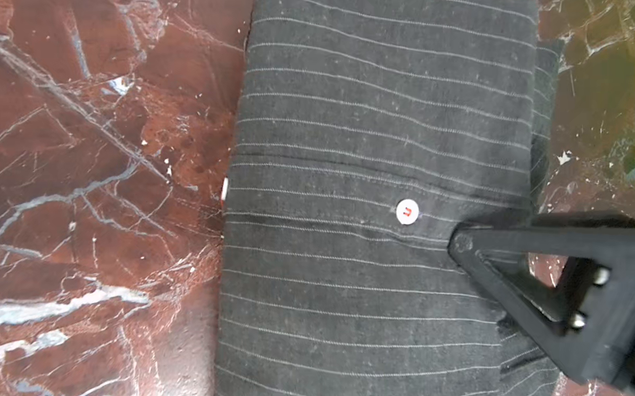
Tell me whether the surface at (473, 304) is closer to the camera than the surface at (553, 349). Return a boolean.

False

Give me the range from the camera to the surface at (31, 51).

Approximately 18.5 centimetres

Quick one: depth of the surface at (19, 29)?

Approximately 18.4 centimetres

